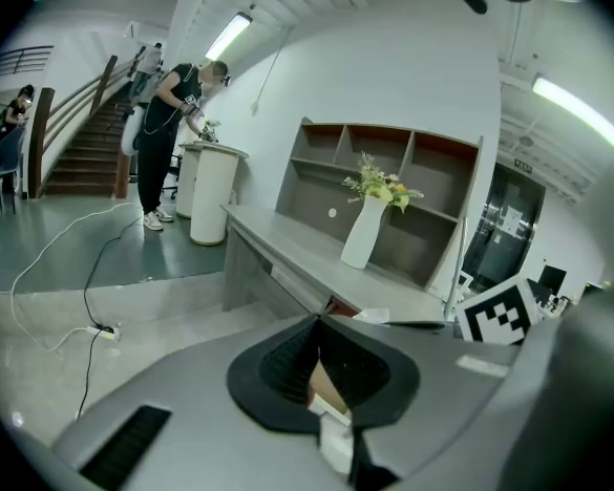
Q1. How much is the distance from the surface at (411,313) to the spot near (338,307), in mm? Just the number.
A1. 190

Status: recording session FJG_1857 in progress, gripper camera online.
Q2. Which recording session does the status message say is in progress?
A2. FJG_1857

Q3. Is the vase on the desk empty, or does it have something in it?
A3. The vase has flowers and greenery in it.

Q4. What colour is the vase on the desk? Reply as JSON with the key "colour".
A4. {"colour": "white"}

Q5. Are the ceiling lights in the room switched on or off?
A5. The long ceiling lights are switched on.

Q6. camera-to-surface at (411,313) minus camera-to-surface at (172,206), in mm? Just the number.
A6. -1327

